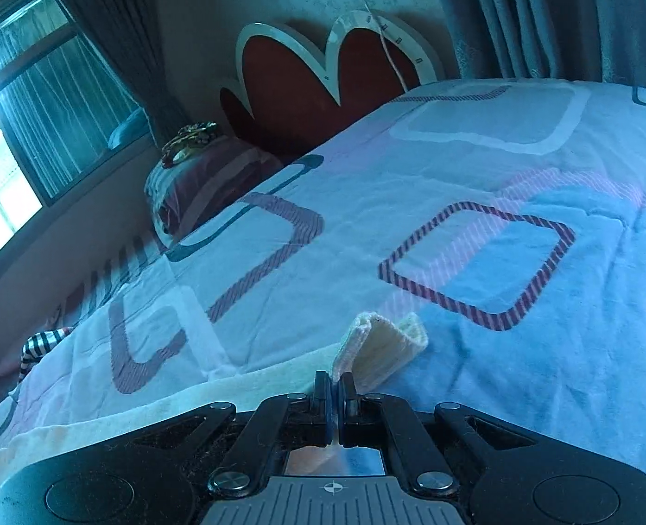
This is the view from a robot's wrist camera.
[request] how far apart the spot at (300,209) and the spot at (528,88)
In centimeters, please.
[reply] It comes to 38.8 centimetres.
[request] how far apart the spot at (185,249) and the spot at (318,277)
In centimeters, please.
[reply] It comes to 24.0 centimetres.
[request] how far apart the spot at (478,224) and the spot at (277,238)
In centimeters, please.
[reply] It comes to 18.2 centimetres.
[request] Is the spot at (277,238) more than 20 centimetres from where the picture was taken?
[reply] Yes
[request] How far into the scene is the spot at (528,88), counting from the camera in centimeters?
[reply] I'd say 40.0 centimetres.
